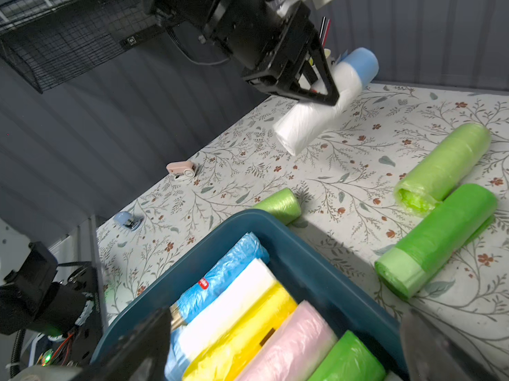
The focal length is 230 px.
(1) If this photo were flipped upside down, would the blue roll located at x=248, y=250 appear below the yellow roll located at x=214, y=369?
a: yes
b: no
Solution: a
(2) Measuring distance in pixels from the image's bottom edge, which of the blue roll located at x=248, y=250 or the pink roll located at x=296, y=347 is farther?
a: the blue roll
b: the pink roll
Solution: a
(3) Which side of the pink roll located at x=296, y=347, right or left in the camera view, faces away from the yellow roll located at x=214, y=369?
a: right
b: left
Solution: a
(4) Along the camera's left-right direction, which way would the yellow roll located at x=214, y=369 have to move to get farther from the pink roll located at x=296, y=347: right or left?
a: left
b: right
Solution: a
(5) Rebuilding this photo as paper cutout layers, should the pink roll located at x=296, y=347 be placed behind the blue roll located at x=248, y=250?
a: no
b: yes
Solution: a
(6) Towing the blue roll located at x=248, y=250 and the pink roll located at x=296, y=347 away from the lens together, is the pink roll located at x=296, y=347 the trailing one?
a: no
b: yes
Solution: b
